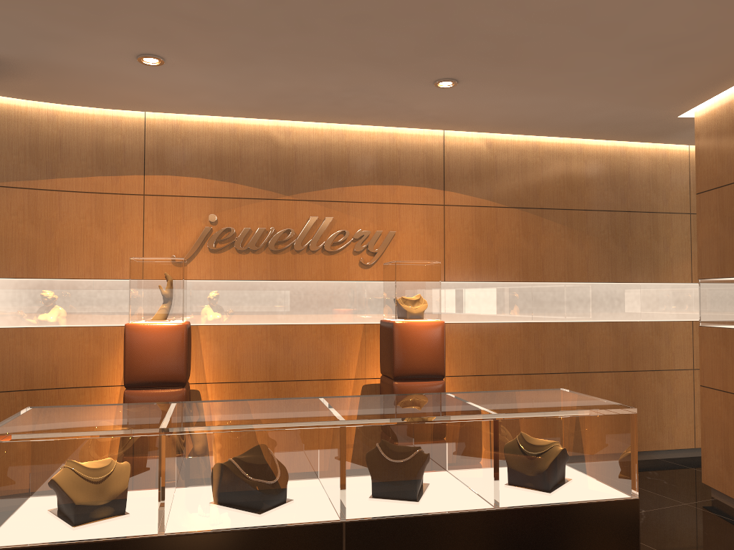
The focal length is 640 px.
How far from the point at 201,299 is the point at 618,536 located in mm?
4048

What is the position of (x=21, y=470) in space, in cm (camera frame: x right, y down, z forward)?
(-116, 66, 214)

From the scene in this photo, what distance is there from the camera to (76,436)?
7.16 ft

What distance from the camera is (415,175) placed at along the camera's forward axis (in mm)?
6150

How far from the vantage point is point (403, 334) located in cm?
522

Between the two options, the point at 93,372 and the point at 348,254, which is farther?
the point at 348,254

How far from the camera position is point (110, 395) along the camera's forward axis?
5459mm

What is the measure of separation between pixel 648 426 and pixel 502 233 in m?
2.55

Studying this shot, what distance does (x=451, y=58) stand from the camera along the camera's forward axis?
4.30 m

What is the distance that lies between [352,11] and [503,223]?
10.7ft

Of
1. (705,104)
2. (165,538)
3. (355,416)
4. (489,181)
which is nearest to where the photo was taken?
(165,538)

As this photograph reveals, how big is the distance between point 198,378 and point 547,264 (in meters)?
3.56

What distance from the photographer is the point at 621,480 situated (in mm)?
2636

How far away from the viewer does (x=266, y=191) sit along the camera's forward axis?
229 inches

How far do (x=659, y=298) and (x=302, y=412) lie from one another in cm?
533

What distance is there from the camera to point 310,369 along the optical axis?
5854 millimetres

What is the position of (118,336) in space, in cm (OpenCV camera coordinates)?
(-215, 54, 550)

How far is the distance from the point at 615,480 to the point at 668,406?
4.60m

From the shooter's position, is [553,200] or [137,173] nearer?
[137,173]

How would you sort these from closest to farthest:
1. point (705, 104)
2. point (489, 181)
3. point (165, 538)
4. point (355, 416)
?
point (165, 538), point (355, 416), point (705, 104), point (489, 181)

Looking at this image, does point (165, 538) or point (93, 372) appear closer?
point (165, 538)

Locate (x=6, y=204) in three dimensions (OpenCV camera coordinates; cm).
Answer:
(-294, -58, 519)

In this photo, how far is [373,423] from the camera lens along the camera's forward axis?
2414mm
